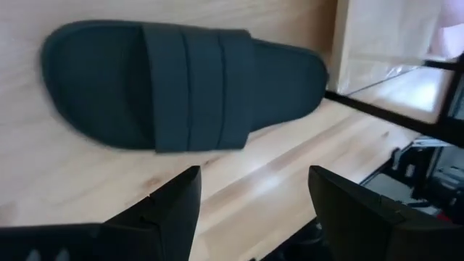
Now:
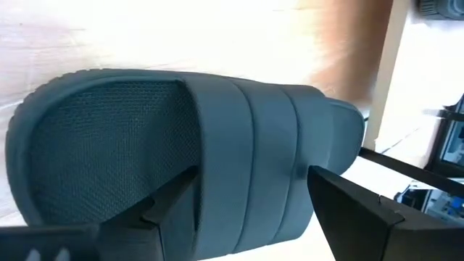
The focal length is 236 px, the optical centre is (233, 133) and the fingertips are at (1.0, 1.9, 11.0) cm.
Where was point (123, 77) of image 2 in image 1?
[100, 24]
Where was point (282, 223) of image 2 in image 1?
[221, 134]
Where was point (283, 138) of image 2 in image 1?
[211, 72]
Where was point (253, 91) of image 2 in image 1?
[191, 35]
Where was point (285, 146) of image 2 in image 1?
[214, 78]
